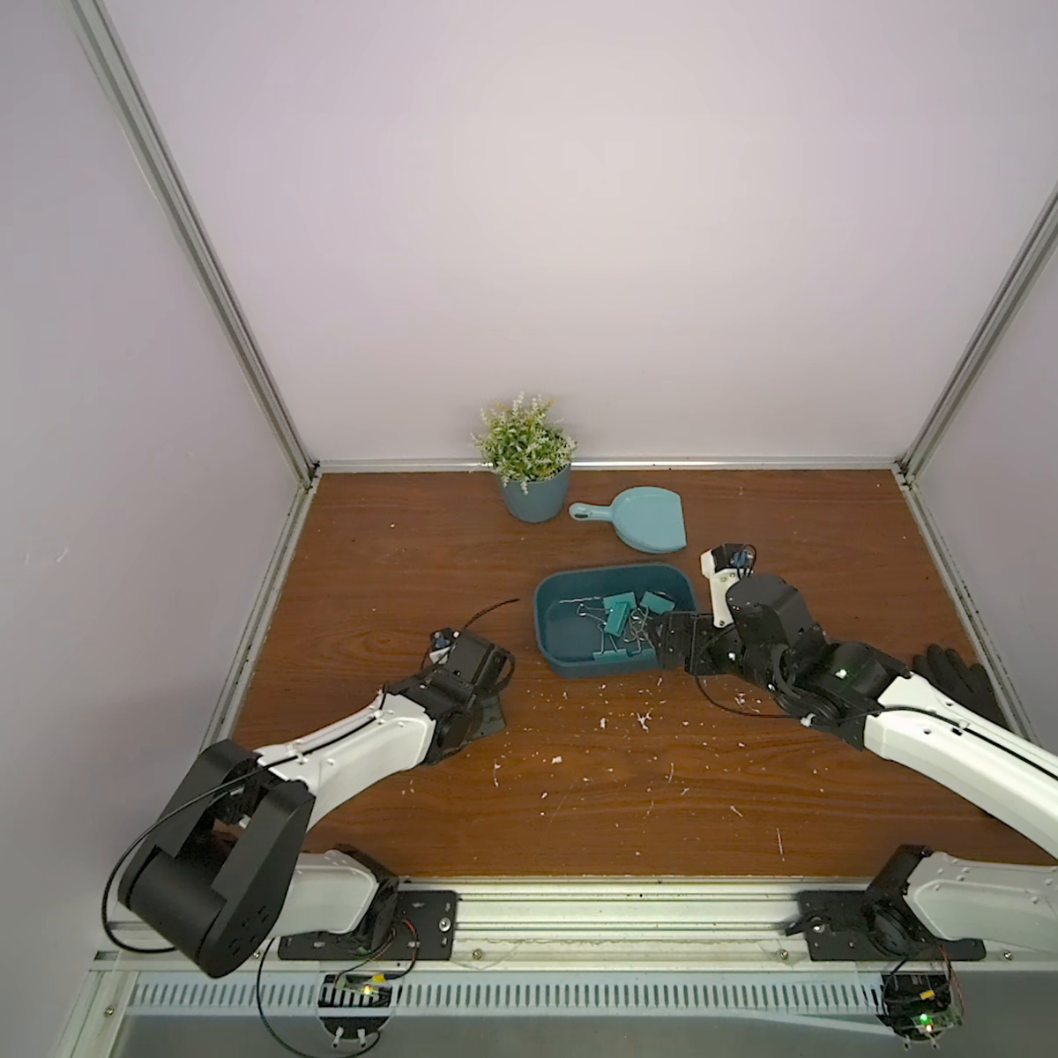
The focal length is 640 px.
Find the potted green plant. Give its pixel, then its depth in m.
(522, 441), 1.029 m
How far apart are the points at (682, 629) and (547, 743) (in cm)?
30.8
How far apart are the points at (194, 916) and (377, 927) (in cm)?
29.4
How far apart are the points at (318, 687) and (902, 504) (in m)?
1.053
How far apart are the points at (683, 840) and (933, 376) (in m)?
0.863
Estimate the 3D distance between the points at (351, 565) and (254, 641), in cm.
19.3
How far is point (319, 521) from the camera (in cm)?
117.4
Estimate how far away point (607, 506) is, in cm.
113.9
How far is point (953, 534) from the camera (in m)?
1.177
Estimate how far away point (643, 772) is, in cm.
86.2
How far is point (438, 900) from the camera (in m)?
0.767
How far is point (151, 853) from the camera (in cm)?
43.8
